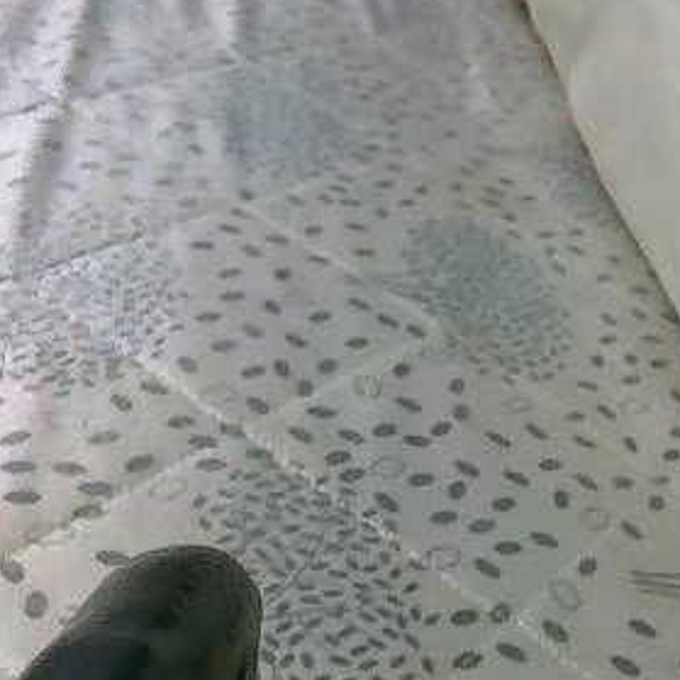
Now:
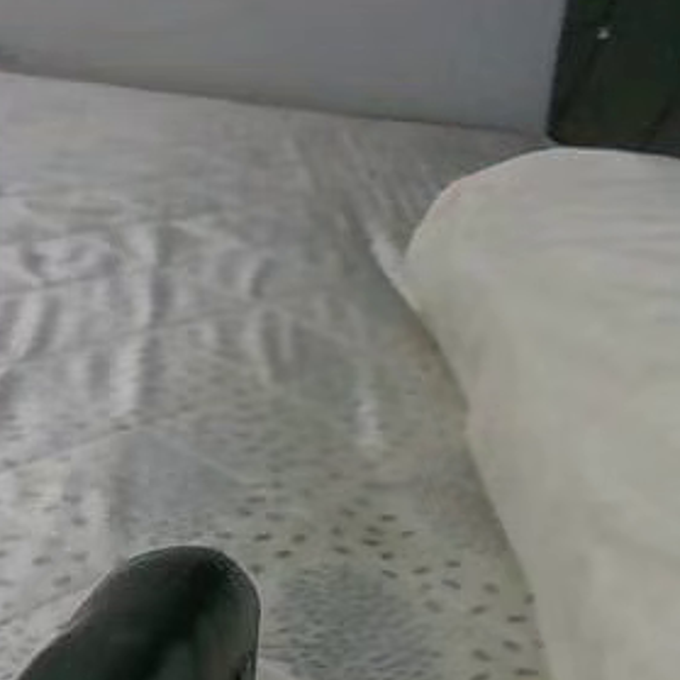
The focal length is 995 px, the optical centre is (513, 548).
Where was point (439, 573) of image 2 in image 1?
[563, 239]
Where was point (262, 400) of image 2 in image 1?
[365, 51]
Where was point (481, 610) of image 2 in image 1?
[605, 278]
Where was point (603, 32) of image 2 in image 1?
out of view
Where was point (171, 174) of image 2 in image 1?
out of view
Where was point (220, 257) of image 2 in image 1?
out of view
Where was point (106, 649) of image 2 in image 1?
on the gripper
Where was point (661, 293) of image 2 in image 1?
out of view
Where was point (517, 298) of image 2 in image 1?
out of view
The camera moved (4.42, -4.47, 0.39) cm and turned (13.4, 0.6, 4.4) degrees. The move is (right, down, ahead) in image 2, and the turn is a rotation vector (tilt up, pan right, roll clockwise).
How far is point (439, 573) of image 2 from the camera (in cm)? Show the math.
Same point in image 1: (563, 239)
Lens distortion: small
Corrected for the turn = (563, 239) rotated by (-13.4, -0.6, -4.4) degrees = (536, 478)
Shift in x = 536 - 439 = 97 px
Pixels from centre = 536 - 513 = 23 px
Depth = (focal length × move right - pixels from centre × move ahead) / shift = (995 × 4.42 - 23 × 0.39) / 97 = (4397.9 - 8.97) / 97 = 4388.93 / 97 = 45.2 cm
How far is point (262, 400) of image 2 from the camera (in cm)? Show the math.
Same point in image 1: (365, 51)
Lens distortion: small
Corrected for the turn = (365, 51) rotated by (-13.4, -0.6, -4.4) degrees = (340, 327)
Shift in x = 340 - 262 = 78 px
Pixels from centre = 340 - 513 = -173 px
Depth = (focal length × move right - pixels from centre × move ahead) / shift = (995 × 4.42 - (-173) × 0.39) / 78 = (4397.9 - (-67.47)) / 78 = 4465.37 / 78 = 57.2 cm
